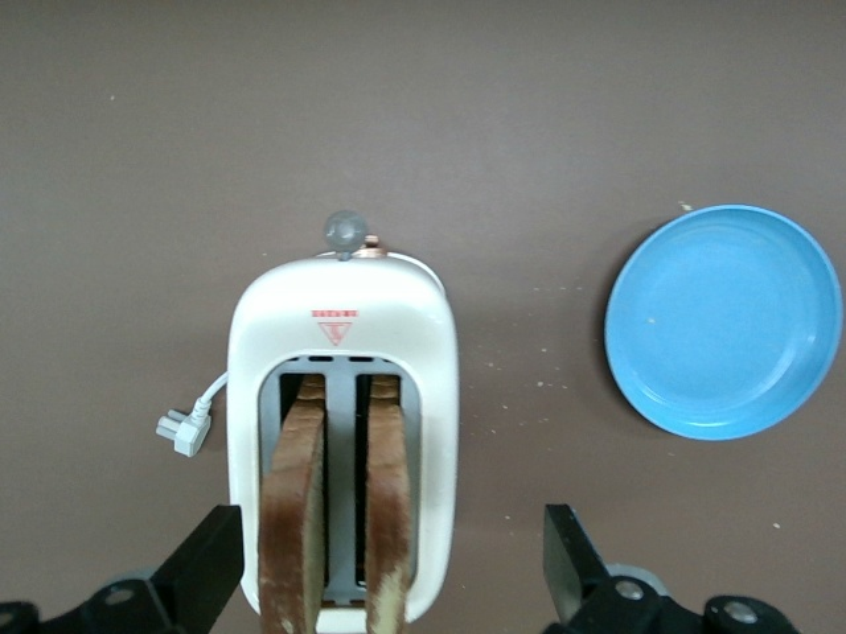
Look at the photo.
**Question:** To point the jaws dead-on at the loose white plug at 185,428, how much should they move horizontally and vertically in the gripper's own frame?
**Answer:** 18.6 cm left / 4.5 cm down.

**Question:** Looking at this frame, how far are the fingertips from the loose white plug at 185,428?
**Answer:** 31.1 cm.

